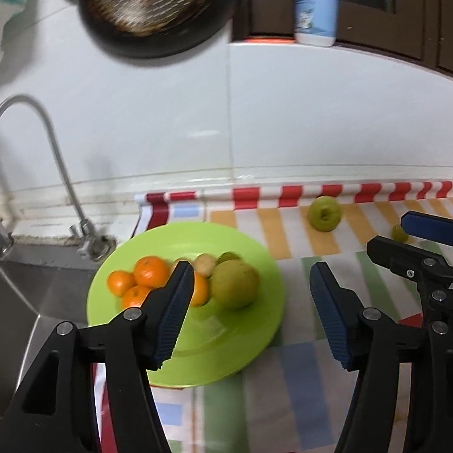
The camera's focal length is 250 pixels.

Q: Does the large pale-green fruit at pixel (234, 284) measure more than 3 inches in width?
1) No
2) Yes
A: 1
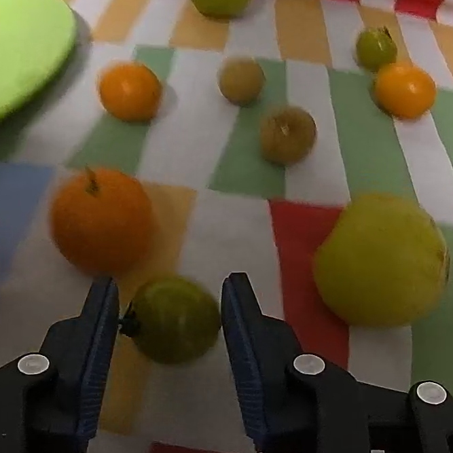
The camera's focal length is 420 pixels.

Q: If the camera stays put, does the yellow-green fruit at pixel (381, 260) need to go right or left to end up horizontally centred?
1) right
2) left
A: 2
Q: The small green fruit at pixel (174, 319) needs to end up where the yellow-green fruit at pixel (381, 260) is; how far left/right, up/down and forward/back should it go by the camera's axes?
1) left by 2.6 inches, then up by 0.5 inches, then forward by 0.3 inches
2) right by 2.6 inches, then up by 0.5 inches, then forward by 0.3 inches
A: 2
